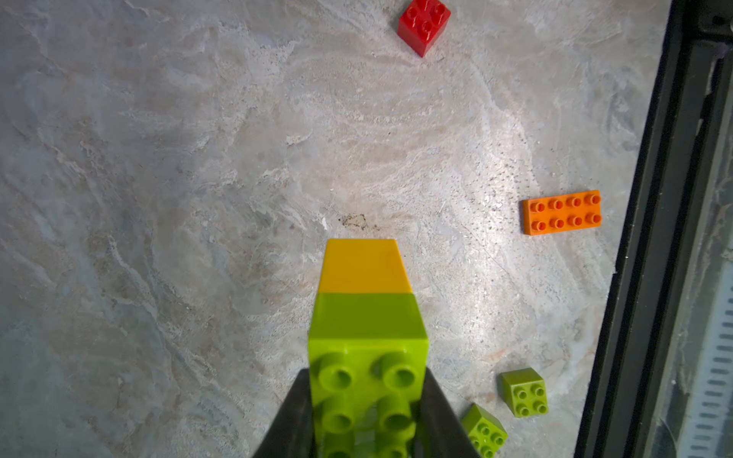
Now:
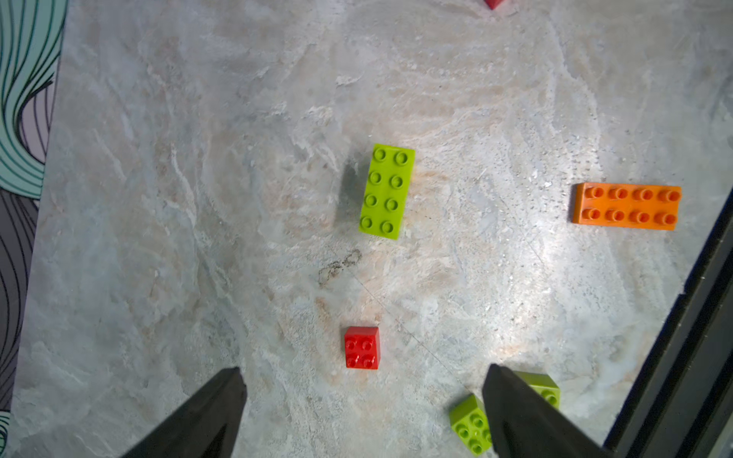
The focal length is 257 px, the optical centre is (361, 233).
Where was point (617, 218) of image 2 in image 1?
[559, 225]
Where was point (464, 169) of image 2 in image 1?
[425, 205]
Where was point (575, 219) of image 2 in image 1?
[526, 231]
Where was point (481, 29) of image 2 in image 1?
[416, 76]
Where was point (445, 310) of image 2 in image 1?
[435, 336]
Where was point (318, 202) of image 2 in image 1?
[292, 264]
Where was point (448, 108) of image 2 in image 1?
[401, 152]
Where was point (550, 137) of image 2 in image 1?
[493, 164]
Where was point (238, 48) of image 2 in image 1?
[168, 121]
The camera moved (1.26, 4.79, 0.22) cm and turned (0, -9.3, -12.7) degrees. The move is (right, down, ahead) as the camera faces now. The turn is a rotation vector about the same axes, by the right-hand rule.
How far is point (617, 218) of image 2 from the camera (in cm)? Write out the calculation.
In image 1: (559, 225)
Lens distortion: small
Corrected for the turn = (559, 225) rotated by (0, 9.3, 12.7) degrees = (632, 280)
Parallax in y = 280 - 218 = 62 px
Pixels from centre = 280 - 233 = 47 px
Depth = (focal length * move down - pixels from centre * move ahead) / parallax = (257 * 4.79 - 47 * 0.22) / 62 = (1231.03 - 10.34) / 62 = 1220.69 / 62 = 19.7 cm
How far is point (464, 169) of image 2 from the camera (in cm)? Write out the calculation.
In image 1: (425, 205)
Lens distortion: small
Corrected for the turn = (425, 205) rotated by (0, 9.3, 12.7) degrees = (476, 224)
Parallax in y = 224 - 169 = 55 px
Pixels from centre = 224 - 233 = -9 px
Depth = (focal length * move down - pixels from centre * move ahead) / parallax = (257 * 4.79 - (-9) * 0.22) / 55 = (1231.03 - (-1.98)) / 55 = 1233.01 / 55 = 22.4 cm
